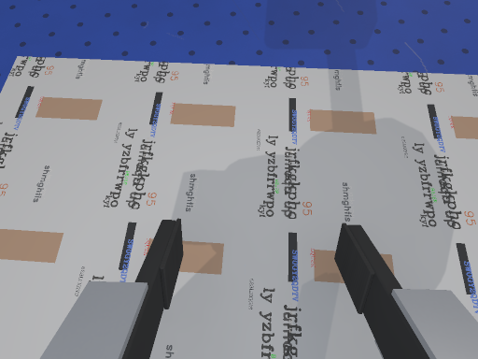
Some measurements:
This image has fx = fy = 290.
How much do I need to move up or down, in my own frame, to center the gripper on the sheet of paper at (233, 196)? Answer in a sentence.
Moving 0.6 centimeters up aligns it.
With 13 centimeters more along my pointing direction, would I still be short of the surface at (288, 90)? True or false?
false
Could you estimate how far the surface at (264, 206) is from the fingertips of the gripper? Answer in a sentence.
I estimate 2.0 centimeters.
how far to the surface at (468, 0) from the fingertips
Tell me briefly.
approx 19.7 centimeters
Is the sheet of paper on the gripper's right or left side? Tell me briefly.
Left.
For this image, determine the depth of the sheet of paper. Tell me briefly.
Estimated at 13.1 centimeters.
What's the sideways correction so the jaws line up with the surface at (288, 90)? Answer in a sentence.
It comes to 1.7 centimeters to the right.
